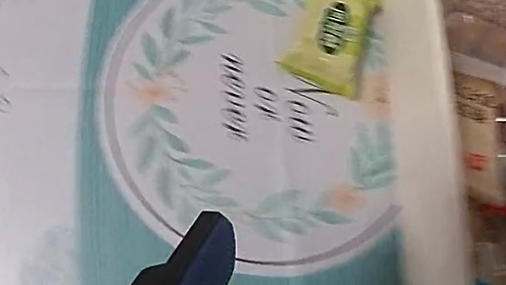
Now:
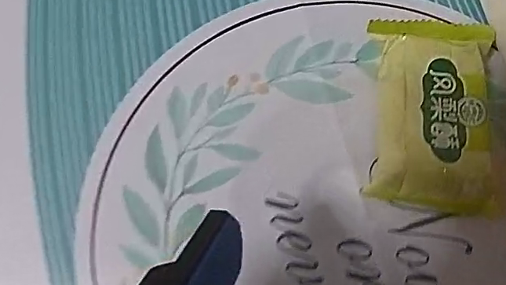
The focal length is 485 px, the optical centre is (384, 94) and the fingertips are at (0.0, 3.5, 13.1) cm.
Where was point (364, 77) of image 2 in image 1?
[296, 7]
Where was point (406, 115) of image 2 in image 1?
[312, 26]
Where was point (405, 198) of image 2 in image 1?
[300, 71]
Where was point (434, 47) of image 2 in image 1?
out of view
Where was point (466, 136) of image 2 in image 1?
[344, 45]
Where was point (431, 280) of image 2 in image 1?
[305, 124]
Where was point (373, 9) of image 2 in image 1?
out of view
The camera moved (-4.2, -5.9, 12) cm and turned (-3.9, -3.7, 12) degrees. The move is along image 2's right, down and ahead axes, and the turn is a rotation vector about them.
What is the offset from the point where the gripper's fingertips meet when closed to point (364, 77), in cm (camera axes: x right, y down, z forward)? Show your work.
Same point in image 1: (296, 7)
Lens distortion: small
Corrected for the turn = (296, 7) rotated by (3.9, 3.7, -12) degrees = (307, -9)
Parallax in y = -9 - 77 = -86 px
Pixels from centre = -9 - 94 = -103 px
Depth = (focal length * move down - pixels from centre * move ahead) / parallax = (485 * (-5.9) - (-103) * 12) / (-86) = (-2861.5 - (-1236)) / (-86) = -1625.5 / (-86) = 18.9 cm
Right of the camera = (x - centre x) * depth / focal length = (364 - 384) * 18.9 / 485 = -0.8 cm
Down from the camera = (y - centre y) * depth / focal length = (77 - 94) * 18.9 / 485 = -0.7 cm
From the fingertips = (right, down, depth) - fingertips = (-0.8, -0.7, 18.9) - (0.0, 3.5, 13.1) = (-0.8, -4.2, 5.8) cm
Between the fingers? no
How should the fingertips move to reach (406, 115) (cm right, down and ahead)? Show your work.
Same point in image 1: (312, 26)
Lens distortion: small
Corrected for the turn = (312, 26) rotated by (3.9, 3.7, -12) degrees = (327, 6)
Parallax in y = 6 - 115 = -109 px
Pixels from centre = 6 - 94 = -88 px
Depth = (focal length * move down - pixels from centre * move ahead) / parallax = (485 * (-5.9) - (-88) * 12) / (-109) = (-2861.5 - (-1056)) / (-109) = -1805.5 / (-109) = 16.6 cm
Right of the camera = (x - centre x) * depth / focal length = (406 - 384) * 16.6 / 485 = 0.8 cm
Down from the camera = (y - centre y) * depth / focal length = (115 - 94) * 16.6 / 485 = 0.7 cm
From the fingertips = (right, down, depth) - fingertips = (0.8, 0.7, 16.6) - (0.0, 3.5, 13.1) = (0.8, -2.8, 3.5) cm
Between the fingers? no
